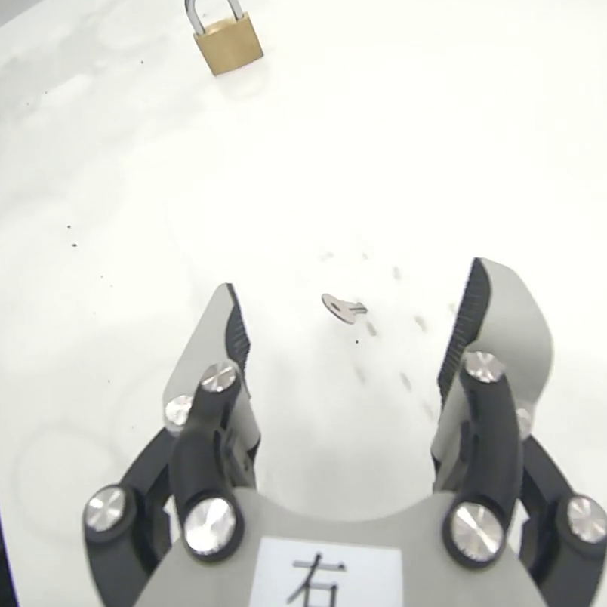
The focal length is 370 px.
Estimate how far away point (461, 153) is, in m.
0.220
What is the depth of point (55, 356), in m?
0.215
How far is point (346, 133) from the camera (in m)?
0.243
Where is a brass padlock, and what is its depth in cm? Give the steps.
Pixel: (229, 44)
Edge pixels: (194, 33), (245, 12)
Size in the image = sqrt((245 - 194)**2 + (33 - 12)**2) = 55 px
True size ~ 4.2 cm
Distance = focal length * true size / size in the image = 370 * 4.2 / 55 = 28.3 cm
